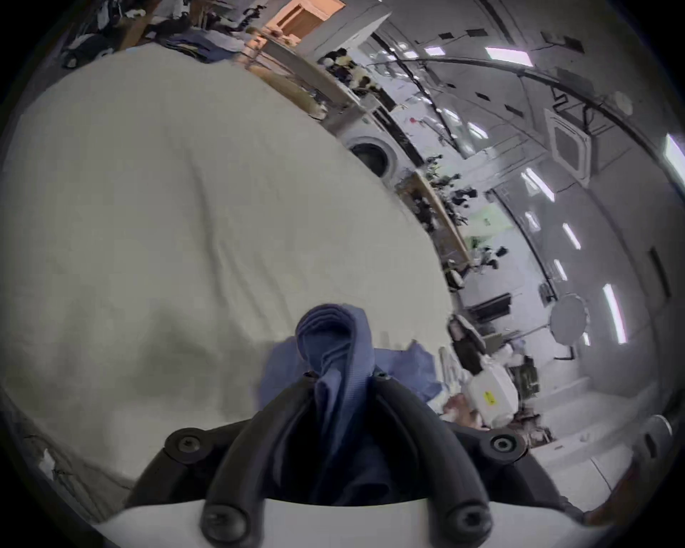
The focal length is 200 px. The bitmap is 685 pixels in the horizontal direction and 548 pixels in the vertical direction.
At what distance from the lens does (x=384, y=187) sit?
101.5cm

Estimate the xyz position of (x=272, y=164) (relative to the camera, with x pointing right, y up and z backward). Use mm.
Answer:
(-152, 239, -383)

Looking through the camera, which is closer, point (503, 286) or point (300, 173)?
point (300, 173)

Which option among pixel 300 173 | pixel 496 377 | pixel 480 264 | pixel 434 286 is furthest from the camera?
pixel 480 264

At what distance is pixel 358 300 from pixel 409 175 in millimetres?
1373

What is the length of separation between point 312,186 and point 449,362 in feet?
2.74

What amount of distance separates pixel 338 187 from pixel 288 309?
0.44 metres

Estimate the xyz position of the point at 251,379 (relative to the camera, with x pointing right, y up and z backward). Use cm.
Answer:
(-10.6, -12.1, -20.0)

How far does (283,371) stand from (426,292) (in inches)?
28.27

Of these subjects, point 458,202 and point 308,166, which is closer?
point 308,166

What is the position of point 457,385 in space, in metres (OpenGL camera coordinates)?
(0.502, -0.489, -0.715)

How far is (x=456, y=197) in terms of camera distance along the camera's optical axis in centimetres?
387.8

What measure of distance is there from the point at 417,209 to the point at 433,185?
58.06 inches

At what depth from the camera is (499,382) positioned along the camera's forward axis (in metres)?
0.25

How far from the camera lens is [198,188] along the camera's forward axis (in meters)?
0.23

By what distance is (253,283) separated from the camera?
0.26 m

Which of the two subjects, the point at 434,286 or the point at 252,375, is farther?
the point at 434,286

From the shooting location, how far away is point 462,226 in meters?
4.76

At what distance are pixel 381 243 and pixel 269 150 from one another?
42.4 centimetres

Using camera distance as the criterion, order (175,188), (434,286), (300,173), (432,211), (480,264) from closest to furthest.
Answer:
1. (175,188)
2. (300,173)
3. (434,286)
4. (480,264)
5. (432,211)

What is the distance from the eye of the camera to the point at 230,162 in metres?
0.29

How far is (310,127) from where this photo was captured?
0.66 meters

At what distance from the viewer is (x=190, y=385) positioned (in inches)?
5.72
